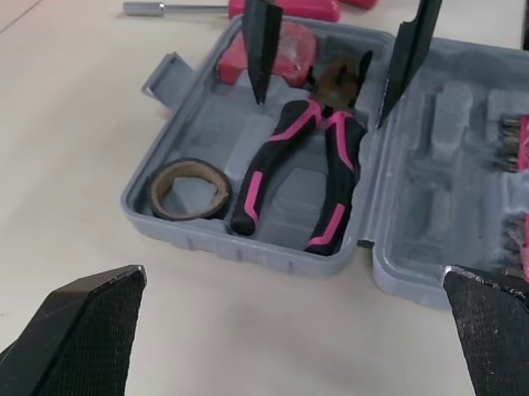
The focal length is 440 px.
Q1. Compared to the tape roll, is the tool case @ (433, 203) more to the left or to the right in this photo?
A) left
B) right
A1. B)

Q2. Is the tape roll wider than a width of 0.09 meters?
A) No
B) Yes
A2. A)

